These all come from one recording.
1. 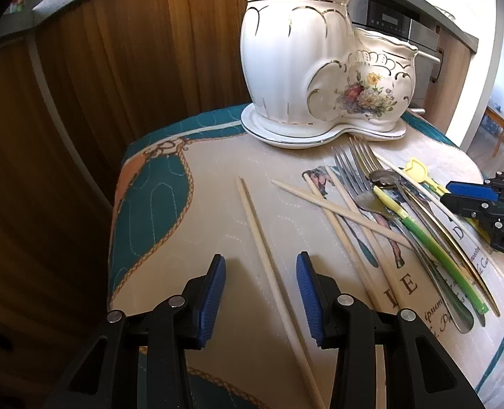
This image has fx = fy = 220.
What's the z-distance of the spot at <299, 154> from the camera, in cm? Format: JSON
{"result_cm": 19.1}
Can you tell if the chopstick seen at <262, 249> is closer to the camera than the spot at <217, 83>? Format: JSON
{"result": true}
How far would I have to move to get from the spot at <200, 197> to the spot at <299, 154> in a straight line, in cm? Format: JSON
{"result_cm": 9.5}
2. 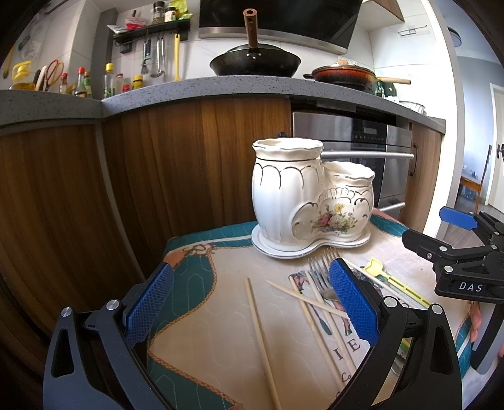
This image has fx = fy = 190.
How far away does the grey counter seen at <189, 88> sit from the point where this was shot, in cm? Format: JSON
{"result_cm": 32.7}
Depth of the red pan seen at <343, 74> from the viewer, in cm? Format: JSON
{"result_cm": 60.7}
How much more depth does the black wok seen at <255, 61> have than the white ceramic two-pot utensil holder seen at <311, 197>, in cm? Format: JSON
{"result_cm": 30.0}
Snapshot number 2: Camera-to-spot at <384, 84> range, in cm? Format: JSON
{"result_cm": 79.2}
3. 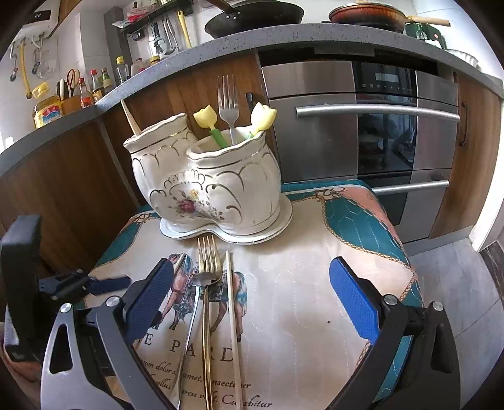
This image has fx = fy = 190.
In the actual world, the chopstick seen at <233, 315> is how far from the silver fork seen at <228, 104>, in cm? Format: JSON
{"result_cm": 22.7}
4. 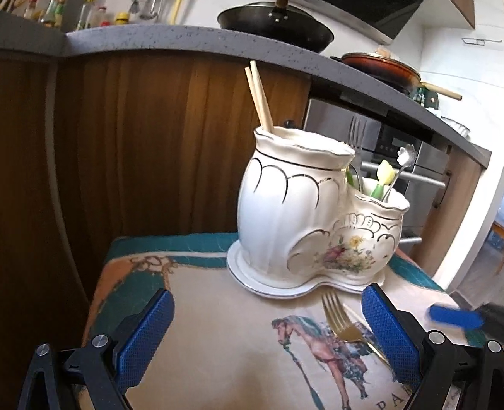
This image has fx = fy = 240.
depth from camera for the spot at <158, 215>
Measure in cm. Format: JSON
{"result_cm": 42.6}
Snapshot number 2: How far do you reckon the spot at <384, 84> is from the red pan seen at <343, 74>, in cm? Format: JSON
{"result_cm": 49.1}
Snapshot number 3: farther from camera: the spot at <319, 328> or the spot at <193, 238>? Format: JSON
{"result": "spot at <193, 238>"}
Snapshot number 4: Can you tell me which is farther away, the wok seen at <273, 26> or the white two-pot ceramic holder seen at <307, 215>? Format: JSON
{"result": "wok"}
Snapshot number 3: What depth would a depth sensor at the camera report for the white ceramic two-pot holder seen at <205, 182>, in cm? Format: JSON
{"result_cm": 17.0}
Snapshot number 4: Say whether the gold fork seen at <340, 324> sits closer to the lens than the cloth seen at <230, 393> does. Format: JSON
{"result": false}
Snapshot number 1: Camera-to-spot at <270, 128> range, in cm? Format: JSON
{"result_cm": 17.8}
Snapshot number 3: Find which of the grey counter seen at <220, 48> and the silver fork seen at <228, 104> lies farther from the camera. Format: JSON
{"result": "grey counter"}
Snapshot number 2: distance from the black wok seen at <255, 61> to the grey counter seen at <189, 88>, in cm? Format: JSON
{"result_cm": 32.5}
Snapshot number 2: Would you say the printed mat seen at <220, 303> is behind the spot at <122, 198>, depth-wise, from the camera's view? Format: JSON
{"result": false}
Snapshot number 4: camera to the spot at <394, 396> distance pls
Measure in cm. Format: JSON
{"result_cm": 11.9}
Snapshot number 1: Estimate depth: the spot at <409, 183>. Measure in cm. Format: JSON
{"result_cm": 16.2}
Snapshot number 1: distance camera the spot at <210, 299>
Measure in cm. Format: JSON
{"result_cm": 8.4}
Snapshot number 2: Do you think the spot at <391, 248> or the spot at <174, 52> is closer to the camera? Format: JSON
{"result": "spot at <391, 248>"}
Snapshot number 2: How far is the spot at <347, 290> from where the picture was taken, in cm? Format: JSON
{"result_cm": 8.4}
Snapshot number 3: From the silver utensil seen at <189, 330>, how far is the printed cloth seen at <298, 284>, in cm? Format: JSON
{"result_cm": 10.9}
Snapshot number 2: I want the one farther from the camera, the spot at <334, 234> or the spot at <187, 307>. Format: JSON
{"result": "spot at <334, 234>"}
